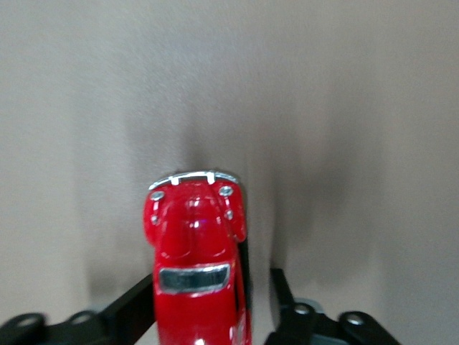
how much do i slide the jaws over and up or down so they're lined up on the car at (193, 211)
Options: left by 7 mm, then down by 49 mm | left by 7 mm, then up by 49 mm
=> left by 7 mm, then up by 49 mm
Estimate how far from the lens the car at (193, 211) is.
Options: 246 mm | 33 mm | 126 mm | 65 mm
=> 126 mm
